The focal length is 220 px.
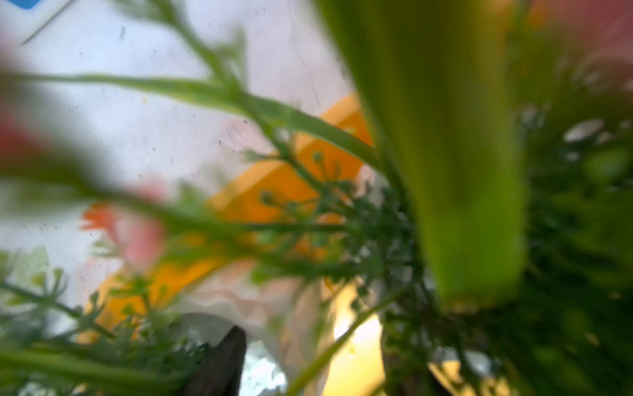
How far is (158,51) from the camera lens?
16.5 cm

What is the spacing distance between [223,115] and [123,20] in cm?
10.1

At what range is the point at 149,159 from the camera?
6.78 inches

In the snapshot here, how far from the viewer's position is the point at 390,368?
0.086m

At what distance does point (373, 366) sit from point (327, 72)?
0.203m

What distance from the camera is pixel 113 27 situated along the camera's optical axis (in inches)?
6.60

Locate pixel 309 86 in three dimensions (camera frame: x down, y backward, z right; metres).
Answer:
(-0.079, -0.157, -0.001)

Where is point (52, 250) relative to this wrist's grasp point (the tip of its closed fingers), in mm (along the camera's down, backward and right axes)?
(-17, -91, -218)

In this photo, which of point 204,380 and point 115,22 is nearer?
point 204,380

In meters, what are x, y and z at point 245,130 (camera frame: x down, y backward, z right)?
(-0.053, -0.163, -0.048)

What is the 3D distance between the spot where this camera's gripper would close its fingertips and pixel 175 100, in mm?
177

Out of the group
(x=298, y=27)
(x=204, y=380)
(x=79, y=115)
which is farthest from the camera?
(x=79, y=115)

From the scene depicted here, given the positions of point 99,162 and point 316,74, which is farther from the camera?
point 99,162

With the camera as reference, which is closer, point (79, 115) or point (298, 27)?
point (298, 27)

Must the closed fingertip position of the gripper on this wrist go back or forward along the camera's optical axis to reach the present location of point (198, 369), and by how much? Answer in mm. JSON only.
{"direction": "back", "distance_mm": 24}

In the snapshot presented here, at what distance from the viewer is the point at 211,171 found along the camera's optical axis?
16.8 centimetres

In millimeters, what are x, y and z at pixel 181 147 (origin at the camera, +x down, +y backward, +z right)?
(-42, -169, -98)

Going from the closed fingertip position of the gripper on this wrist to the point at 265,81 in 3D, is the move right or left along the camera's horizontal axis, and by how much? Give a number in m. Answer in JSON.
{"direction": "left", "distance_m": 0.033}

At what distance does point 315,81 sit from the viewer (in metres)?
0.156

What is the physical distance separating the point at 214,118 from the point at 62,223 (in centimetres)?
15.4

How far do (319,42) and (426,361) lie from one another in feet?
0.581

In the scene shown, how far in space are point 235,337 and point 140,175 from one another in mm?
156

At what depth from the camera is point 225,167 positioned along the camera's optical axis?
16.7 centimetres

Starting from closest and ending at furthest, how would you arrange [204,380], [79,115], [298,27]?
[204,380], [298,27], [79,115]

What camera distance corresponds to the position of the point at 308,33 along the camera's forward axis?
154mm

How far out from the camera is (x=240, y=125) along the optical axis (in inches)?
6.43

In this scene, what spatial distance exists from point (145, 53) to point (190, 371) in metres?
0.203
